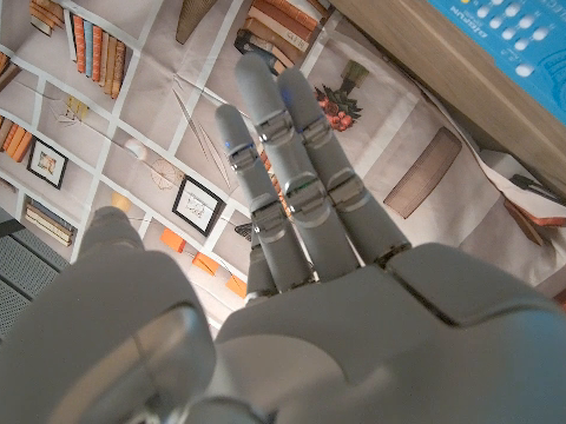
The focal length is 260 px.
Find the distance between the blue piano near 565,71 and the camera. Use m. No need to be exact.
approximately 0.19 m
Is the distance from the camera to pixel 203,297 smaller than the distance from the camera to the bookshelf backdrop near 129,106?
no
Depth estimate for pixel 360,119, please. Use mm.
approximately 501 mm
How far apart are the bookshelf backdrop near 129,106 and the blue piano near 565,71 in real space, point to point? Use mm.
approximately 655 mm
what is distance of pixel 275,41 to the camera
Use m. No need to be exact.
approximately 0.49 m
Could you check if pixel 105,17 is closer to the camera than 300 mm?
no
